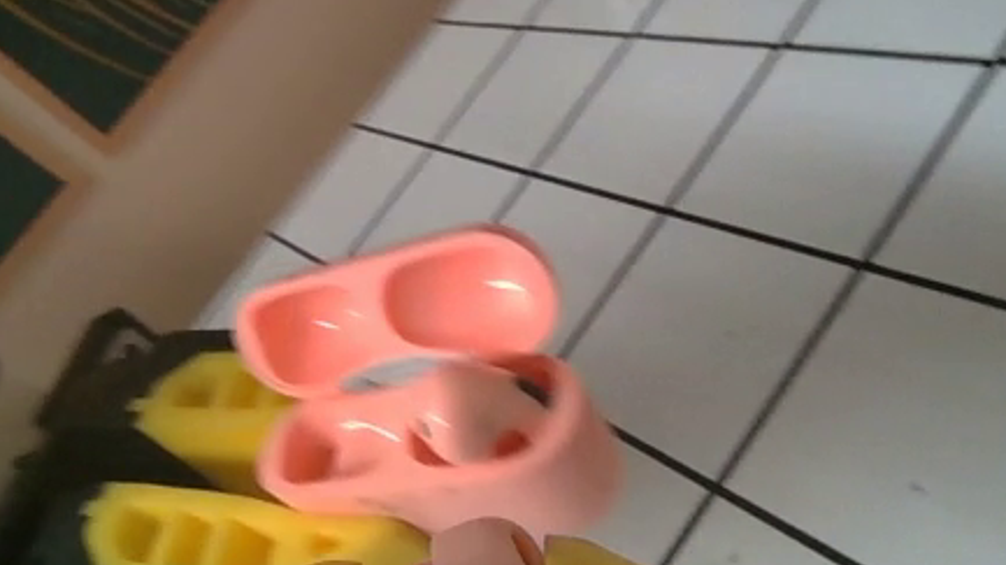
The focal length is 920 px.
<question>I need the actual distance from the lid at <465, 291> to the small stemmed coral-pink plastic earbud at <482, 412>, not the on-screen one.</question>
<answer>0.021 meters</answer>
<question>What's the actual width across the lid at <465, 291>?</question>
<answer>0.018 meters</answer>
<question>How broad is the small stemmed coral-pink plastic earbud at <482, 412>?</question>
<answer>0.019 meters</answer>
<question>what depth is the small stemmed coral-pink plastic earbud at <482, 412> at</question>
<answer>0.133 meters</answer>
